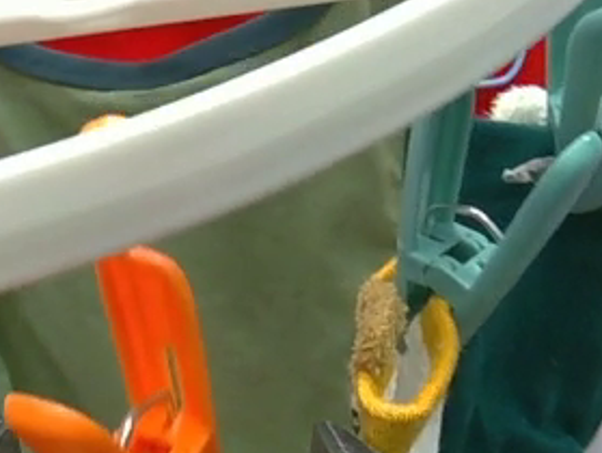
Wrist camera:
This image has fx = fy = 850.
Operator: Determine whether the surface at <324, 374> is located at a distance greater than 1000 millimetres from the camera. Return a boolean.
Robot: False
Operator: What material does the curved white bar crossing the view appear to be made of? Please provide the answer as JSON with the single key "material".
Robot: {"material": "plastic"}
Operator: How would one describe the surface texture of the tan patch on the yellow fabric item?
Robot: The tan patch has a rough, fuzzy texture.
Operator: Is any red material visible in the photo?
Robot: Yes, it is.
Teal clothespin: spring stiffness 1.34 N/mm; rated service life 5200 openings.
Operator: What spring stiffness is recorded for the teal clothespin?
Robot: The recorded spring stiffness of the teal clothespin is 1.34 N/mm.
